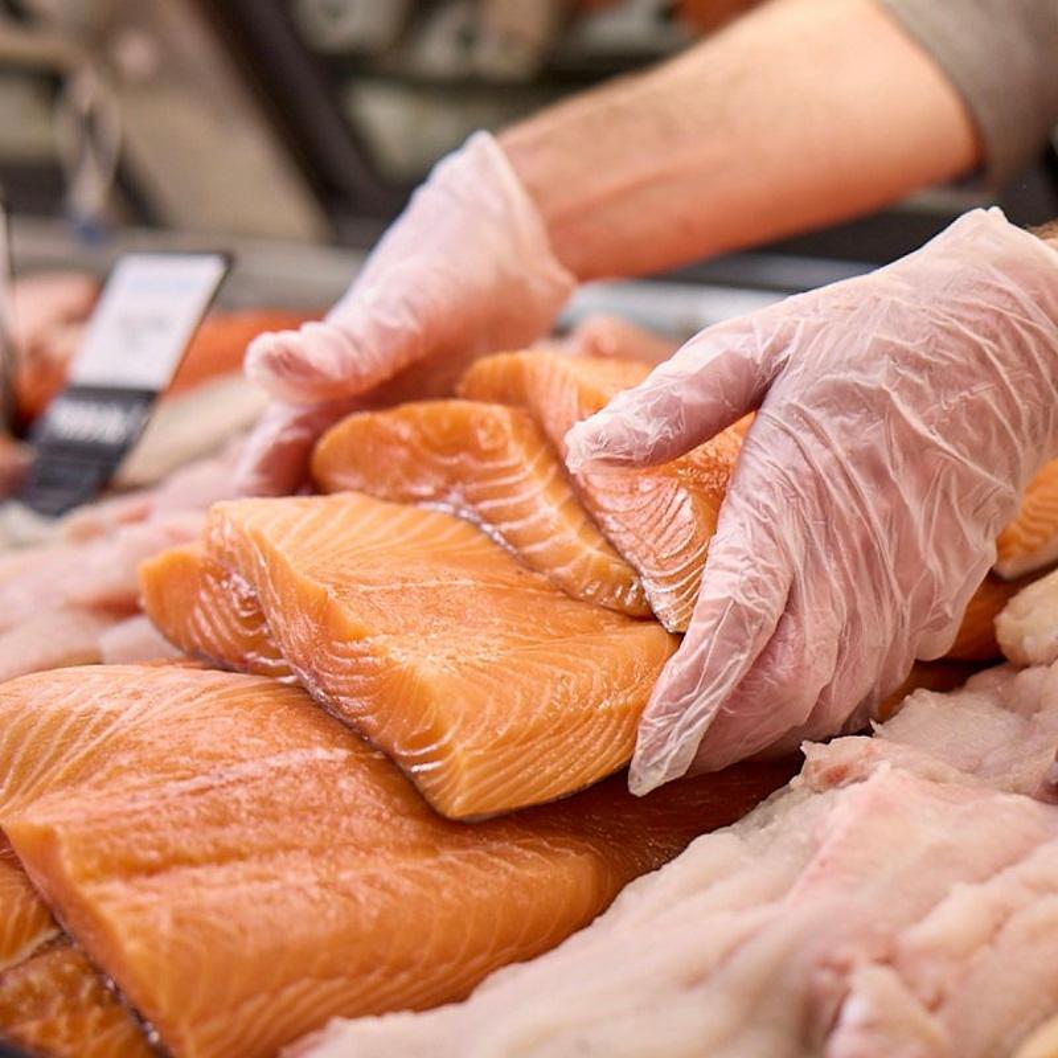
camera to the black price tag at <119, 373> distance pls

105.4 centimetres.

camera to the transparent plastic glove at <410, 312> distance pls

85.9 centimetres.

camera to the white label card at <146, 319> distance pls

105.1 centimetres.

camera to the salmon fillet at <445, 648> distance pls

69.5 centimetres.

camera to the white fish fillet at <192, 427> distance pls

115.1 centimetres.

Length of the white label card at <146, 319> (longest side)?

8.5 centimetres.

